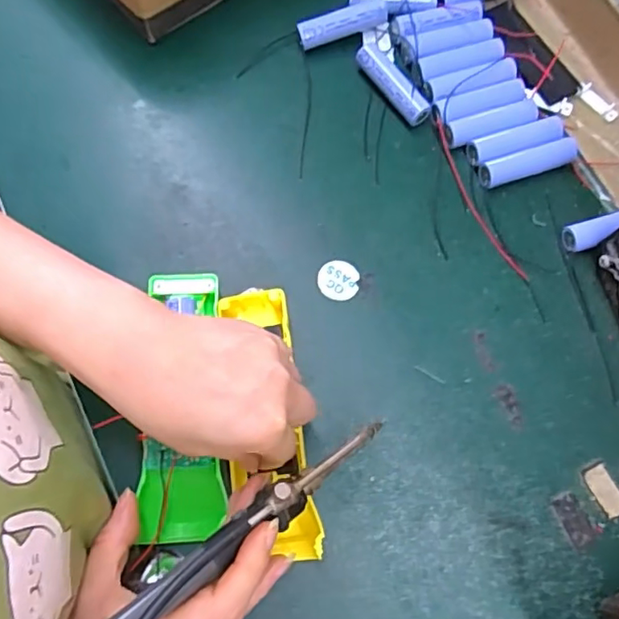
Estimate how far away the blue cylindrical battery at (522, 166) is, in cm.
39.3
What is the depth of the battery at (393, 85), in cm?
40.4
